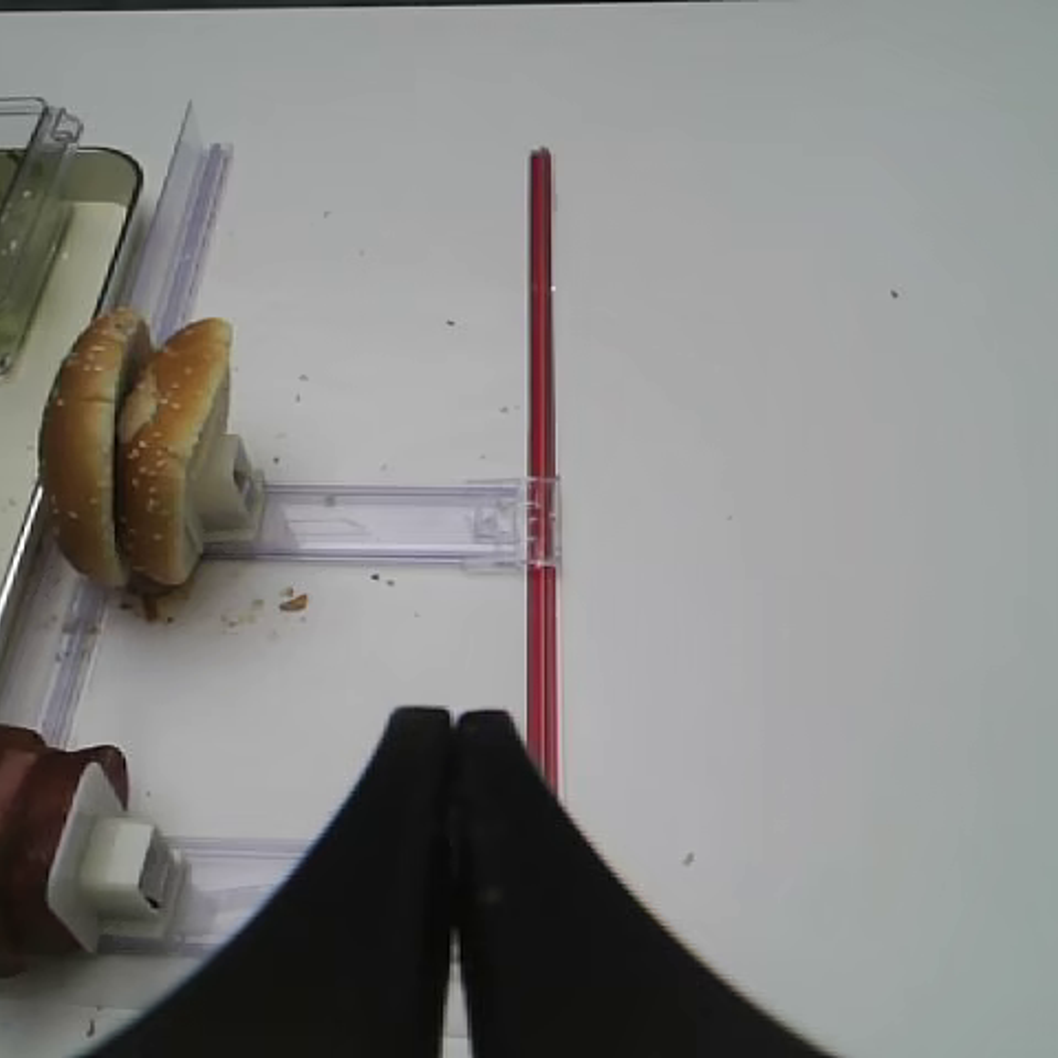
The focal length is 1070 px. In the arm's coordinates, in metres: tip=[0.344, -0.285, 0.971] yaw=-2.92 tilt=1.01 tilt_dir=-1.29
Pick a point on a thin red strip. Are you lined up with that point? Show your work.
Thin red strip: at (541, 166)
Spot straight below the gripper: (517, 1050)
Gap right in the picture: about 0.023 m
Gap up in the picture: about 0.386 m
Picture right, in the arm's axes = (cos(yaw), sin(yaw)) = (cos(-2.92), sin(-2.92)) = (-0.976, -0.220)
Picture up, in the arm's axes = (-sin(yaw), cos(yaw)) = (0.220, -0.976)
Move = gap right * picture right + gap up * picture up = 0.023 * (-0.976, -0.220) + 0.386 * (0.220, -0.976) = (0.062, -0.382) m
Target = tip + move = (0.344, -0.285) + (0.062, -0.382) = (0.406, -0.667) m
Length of the move = sqrt(0.062^2 + (-0.382)^2) = 0.387 m
Lined up (within 0.02 m)? 0.387 >= 0.02, so no
